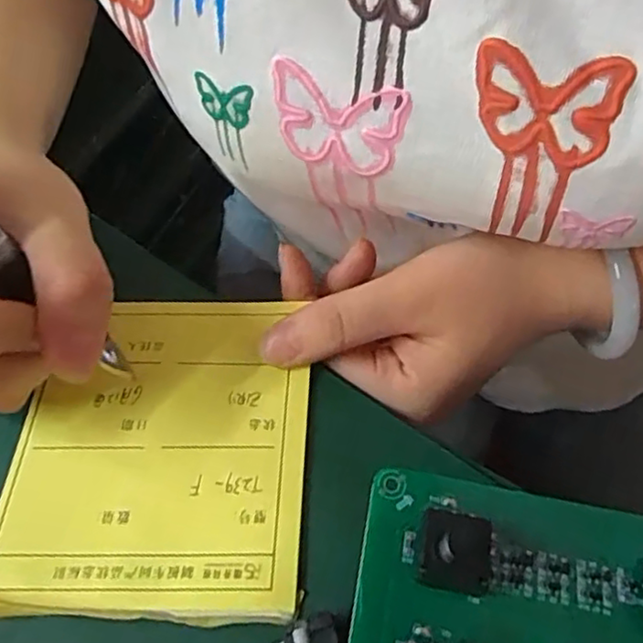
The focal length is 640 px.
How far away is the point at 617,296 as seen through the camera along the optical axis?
231 millimetres

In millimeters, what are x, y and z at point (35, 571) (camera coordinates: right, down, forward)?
(-86, 75, 205)

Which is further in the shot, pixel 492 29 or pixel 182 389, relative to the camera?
pixel 182 389

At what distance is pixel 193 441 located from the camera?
223 millimetres

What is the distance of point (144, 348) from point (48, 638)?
0.09 metres

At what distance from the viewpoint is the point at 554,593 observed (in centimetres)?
17.2

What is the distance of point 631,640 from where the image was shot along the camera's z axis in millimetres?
168

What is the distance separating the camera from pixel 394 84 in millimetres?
186

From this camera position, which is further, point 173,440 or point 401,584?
point 173,440

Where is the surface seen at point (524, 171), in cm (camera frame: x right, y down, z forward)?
(6.0, -4.4, 18.5)

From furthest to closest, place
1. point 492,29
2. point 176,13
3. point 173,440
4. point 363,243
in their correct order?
point 363,243, point 173,440, point 176,13, point 492,29

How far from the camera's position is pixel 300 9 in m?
0.18

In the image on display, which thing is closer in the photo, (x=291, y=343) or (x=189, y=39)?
(x=189, y=39)

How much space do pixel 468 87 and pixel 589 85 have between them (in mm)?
32

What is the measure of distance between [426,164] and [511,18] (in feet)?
0.17

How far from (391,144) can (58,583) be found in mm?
166

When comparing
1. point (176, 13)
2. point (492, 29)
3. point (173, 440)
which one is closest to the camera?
point (492, 29)

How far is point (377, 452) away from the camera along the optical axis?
22.2cm

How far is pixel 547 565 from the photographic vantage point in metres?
0.17

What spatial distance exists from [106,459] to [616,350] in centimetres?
18.8

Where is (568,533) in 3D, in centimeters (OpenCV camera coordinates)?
(7.0, 6.0, 18.4)

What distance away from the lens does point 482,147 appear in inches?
7.34
